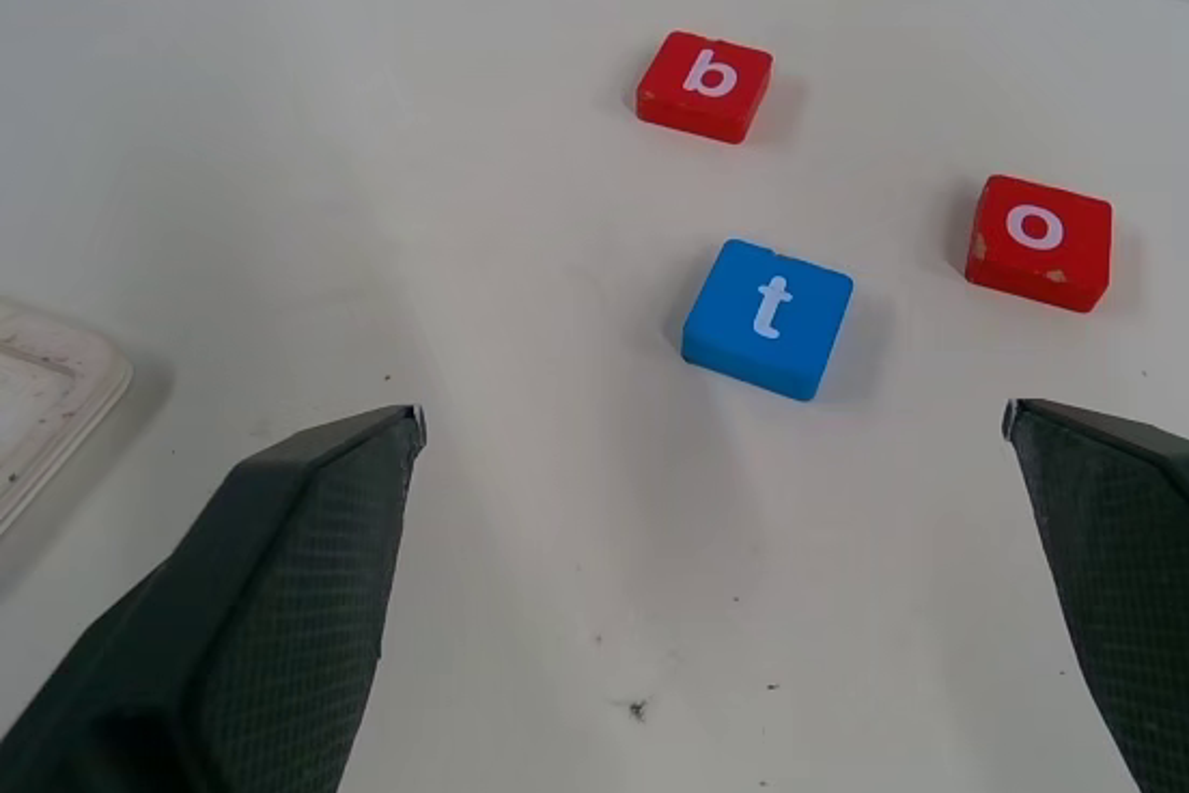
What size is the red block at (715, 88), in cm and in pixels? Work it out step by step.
Actual size: about 3.2 cm
Opposite edges: (646, 72), (761, 100)
Apparent size = sqrt((761 - 646)^2 + (100 - 72)^2) = 118 px
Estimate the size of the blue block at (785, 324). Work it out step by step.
Actual size: about 3.0 cm
Opposite edges: (700, 294), (834, 341)
Apparent size = sqrt((834 - 700)^2 + (341 - 294)^2) = 142 px
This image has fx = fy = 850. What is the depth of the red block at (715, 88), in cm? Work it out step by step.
Depth = focal length * actual size / apparent size = 850 * 3.2 / 118 = 23.1 cm
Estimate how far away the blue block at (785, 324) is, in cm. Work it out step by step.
Depth = focal length * actual size / apparent size = 850 * 3.0 / 142 = 18.0 cm
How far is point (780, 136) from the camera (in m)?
0.237
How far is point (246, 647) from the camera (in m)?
0.061
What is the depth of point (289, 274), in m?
0.207
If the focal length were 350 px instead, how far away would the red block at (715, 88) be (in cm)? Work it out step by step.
Depth = focal length * actual size / apparent size = 350 * 3.2 / 118 = 9.5 cm
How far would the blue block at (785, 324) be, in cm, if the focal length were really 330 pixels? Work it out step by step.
Depth = focal length * actual size / apparent size = 330 * 3.0 / 142 = 7.0 cm
